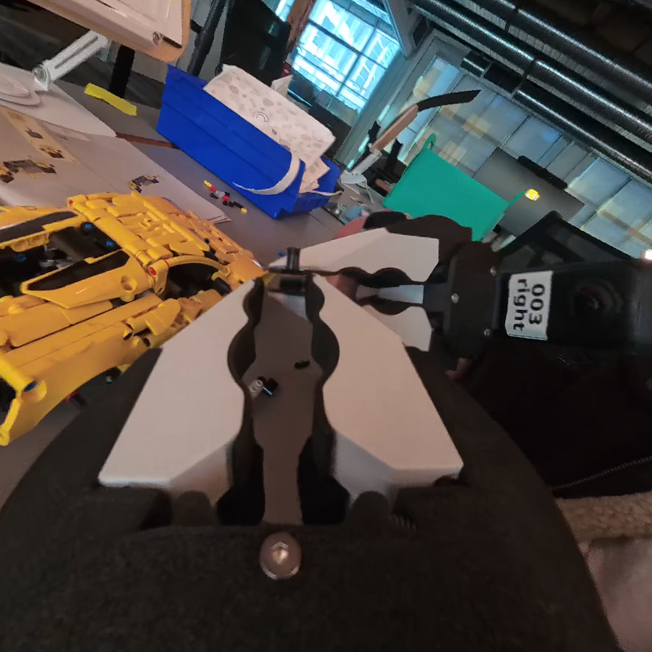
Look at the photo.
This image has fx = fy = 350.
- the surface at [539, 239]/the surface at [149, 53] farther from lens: the surface at [539, 239]
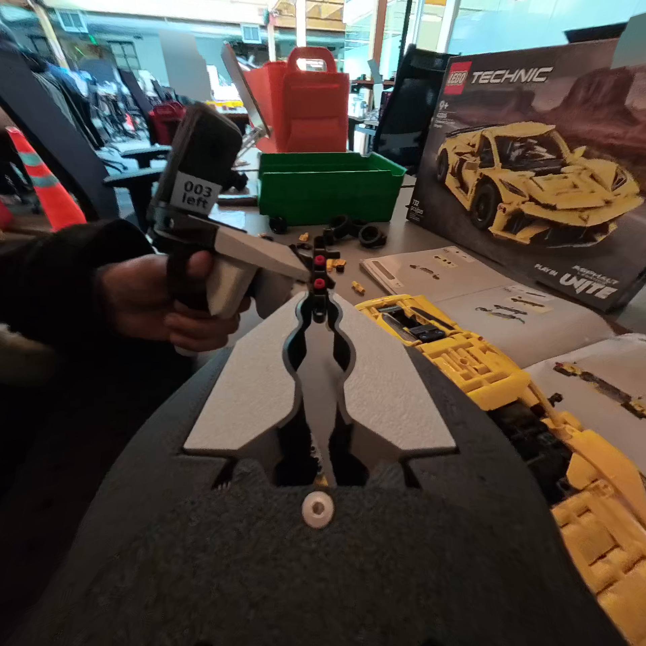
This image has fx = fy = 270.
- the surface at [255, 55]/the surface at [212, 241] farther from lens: the surface at [255, 55]
